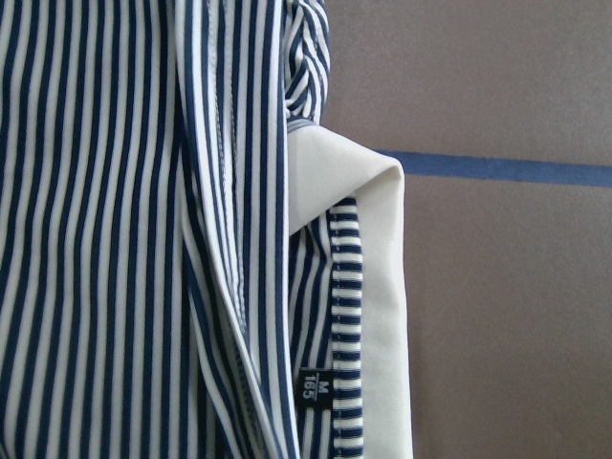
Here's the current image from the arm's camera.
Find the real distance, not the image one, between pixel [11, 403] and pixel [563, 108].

Approx. 0.253m

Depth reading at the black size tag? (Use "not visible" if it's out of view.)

Approx. 0.162m

